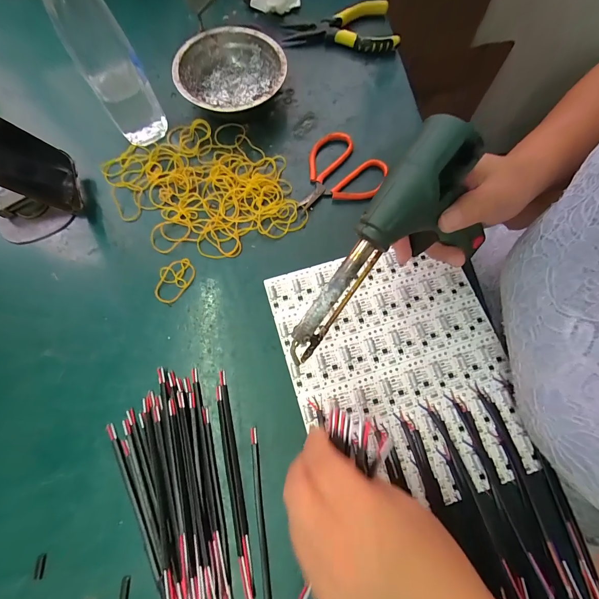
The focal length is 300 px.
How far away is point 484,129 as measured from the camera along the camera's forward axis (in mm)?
897

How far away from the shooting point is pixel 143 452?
0.26 m

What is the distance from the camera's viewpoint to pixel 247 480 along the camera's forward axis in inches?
10.16

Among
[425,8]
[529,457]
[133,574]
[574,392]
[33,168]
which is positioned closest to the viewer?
[574,392]

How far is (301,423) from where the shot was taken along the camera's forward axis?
269 millimetres

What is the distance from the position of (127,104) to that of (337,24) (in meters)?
0.27

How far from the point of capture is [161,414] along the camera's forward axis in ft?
0.88

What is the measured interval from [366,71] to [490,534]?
50.2cm

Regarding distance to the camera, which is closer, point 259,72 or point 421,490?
point 421,490

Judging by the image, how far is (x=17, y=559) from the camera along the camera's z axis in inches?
9.45

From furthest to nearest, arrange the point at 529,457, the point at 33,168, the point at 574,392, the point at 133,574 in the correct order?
1. the point at 33,168
2. the point at 529,457
3. the point at 133,574
4. the point at 574,392

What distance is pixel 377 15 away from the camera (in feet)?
1.28

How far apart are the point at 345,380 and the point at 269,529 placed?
136mm

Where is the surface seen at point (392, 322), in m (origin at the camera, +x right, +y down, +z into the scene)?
(0.093, 0.023, 0.298)

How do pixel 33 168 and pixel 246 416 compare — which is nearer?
pixel 246 416

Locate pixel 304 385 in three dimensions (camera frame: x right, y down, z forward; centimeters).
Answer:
(0.5, 8.1, 28.0)

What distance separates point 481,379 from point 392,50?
1.323 feet

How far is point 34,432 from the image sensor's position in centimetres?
26.5

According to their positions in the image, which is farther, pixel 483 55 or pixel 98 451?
pixel 483 55

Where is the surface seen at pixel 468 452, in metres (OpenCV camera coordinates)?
(0.148, 0.134, 0.262)

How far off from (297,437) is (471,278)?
0.24 metres

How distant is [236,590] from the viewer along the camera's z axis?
234 mm

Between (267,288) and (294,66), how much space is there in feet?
0.96
